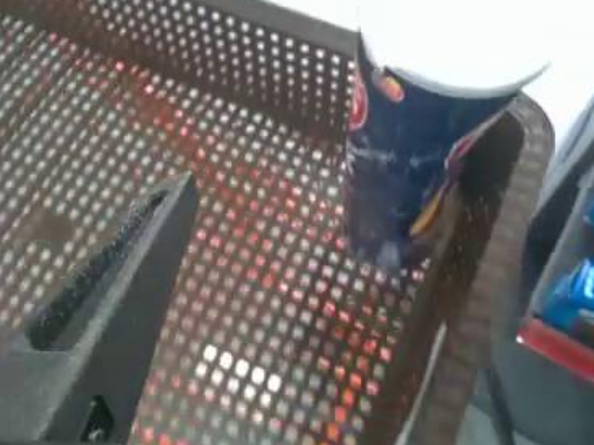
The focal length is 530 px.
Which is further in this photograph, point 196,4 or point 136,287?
point 196,4

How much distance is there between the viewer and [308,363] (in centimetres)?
33.9

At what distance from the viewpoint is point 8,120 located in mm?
416

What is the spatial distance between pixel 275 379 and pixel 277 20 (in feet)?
0.736

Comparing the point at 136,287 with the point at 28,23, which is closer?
the point at 136,287

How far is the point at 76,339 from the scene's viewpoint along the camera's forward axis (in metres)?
0.090

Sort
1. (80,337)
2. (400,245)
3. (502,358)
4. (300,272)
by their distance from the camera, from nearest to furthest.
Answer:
(80,337) < (400,245) < (300,272) < (502,358)

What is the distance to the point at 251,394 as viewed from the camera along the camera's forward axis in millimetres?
335

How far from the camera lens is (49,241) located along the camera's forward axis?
37.7 cm

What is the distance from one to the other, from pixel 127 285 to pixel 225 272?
0.875 ft

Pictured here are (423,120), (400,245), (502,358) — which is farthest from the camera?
(502,358)

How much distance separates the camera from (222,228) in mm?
374

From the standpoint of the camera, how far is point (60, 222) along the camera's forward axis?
382mm

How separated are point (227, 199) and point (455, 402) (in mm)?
208

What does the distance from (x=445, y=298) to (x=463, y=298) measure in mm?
33

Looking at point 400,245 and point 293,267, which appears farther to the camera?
point 293,267

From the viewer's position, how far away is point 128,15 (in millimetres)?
391

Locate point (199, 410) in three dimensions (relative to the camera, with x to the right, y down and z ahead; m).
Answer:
(-0.057, 0.115, 0.333)

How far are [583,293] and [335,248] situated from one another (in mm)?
305

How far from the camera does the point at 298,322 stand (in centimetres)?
34.8

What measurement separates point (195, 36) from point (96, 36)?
9.7cm

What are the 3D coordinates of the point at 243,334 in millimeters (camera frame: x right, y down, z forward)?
(-32, 72, 348)

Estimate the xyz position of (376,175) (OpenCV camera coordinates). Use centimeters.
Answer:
(3.6, -2.1, 23.4)
